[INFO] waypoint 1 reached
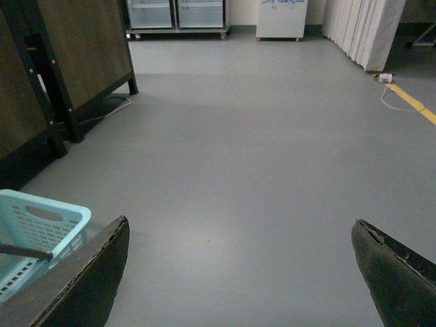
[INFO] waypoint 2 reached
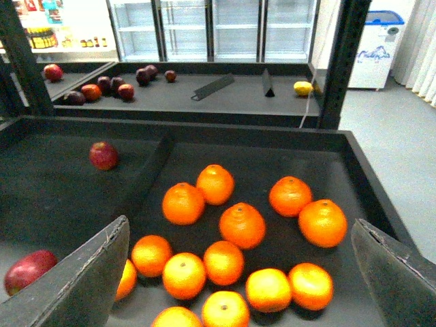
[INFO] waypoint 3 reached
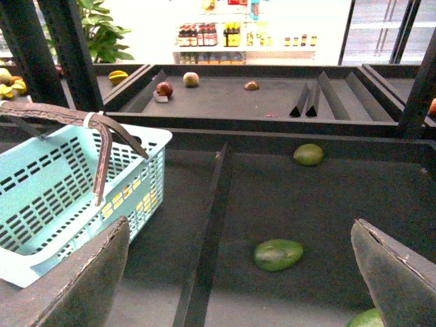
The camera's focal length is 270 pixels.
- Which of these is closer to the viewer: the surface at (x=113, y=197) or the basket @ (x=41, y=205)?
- The surface at (x=113, y=197)
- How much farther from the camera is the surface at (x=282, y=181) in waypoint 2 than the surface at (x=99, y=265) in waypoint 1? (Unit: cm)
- 56.6 cm
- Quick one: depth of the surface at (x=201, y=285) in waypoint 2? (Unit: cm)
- Around 47.0 cm
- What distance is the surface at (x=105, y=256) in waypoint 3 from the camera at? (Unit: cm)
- Around 8.1 cm
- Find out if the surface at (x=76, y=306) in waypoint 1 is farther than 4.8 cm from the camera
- Yes
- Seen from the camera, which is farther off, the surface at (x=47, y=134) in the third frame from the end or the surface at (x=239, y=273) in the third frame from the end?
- The surface at (x=47, y=134) in the third frame from the end
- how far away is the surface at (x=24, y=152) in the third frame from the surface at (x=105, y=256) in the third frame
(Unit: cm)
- Around 60.4 cm
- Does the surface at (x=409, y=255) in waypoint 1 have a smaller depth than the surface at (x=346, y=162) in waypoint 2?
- Yes
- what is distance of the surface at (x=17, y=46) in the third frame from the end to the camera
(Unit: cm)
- Around 93.3 cm
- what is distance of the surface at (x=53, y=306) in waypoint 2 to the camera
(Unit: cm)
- Around 6.1 cm
